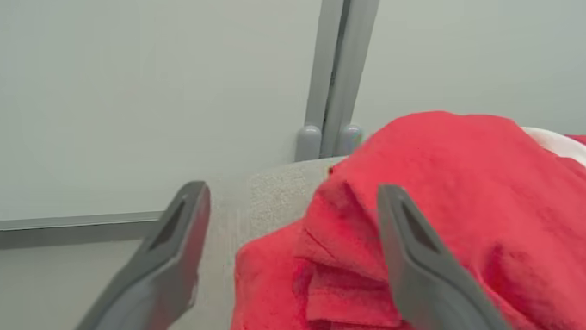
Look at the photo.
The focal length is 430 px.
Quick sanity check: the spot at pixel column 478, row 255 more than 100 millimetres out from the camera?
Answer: Yep.
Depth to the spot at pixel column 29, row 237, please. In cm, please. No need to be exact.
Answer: 71 centimetres.
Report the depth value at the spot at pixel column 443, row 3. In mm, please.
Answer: 598 millimetres.
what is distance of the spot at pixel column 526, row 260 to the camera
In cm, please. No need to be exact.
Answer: 15 centimetres.
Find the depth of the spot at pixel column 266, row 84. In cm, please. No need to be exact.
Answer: 61 centimetres.
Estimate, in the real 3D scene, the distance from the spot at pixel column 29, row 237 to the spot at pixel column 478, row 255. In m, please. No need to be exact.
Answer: 0.77 metres.
